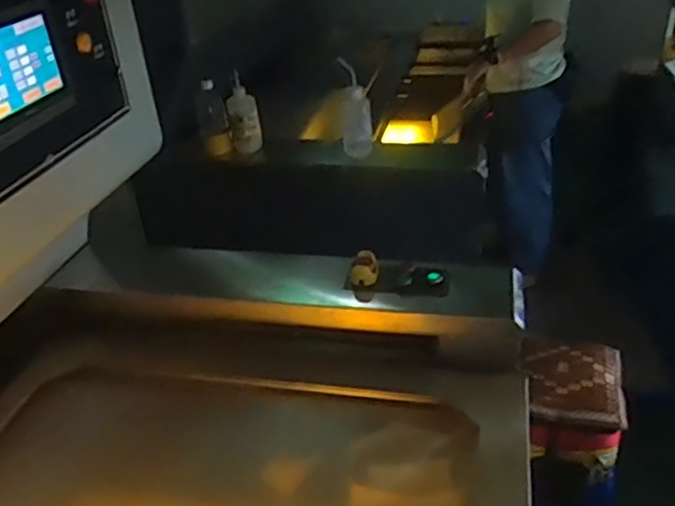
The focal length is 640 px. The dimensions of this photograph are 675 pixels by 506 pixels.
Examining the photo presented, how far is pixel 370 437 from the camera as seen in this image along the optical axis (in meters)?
1.15

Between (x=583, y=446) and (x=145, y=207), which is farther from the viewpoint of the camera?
(x=145, y=207)

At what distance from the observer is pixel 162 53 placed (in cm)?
165.9

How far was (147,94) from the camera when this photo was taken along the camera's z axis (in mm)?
1135

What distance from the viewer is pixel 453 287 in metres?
1.16

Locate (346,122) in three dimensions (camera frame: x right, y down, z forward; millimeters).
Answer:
(27, -355, 1746)

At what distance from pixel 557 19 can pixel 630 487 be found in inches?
63.60

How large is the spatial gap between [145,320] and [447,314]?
56.1cm

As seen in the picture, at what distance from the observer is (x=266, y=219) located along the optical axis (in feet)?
6.39

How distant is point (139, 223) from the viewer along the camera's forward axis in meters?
1.85

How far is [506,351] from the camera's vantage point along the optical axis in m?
1.07

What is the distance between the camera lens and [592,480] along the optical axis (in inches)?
64.51

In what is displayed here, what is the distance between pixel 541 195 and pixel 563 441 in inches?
53.23

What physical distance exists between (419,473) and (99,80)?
0.85m

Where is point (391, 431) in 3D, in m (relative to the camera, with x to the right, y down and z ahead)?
(0.096, 0.319, 1.128)

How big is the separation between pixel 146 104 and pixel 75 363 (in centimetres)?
47.9

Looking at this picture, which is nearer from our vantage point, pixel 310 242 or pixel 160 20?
pixel 160 20

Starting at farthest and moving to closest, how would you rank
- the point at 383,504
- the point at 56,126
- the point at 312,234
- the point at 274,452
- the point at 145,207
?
1. the point at 312,234
2. the point at 145,207
3. the point at 274,452
4. the point at 383,504
5. the point at 56,126

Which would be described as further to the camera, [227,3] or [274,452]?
[227,3]

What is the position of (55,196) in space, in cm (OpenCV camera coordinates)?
(-41.1, -8.1, 95.4)

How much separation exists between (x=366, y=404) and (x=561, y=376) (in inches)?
31.89

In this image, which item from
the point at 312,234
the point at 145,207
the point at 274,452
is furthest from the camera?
the point at 312,234

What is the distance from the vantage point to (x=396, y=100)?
254.3 centimetres
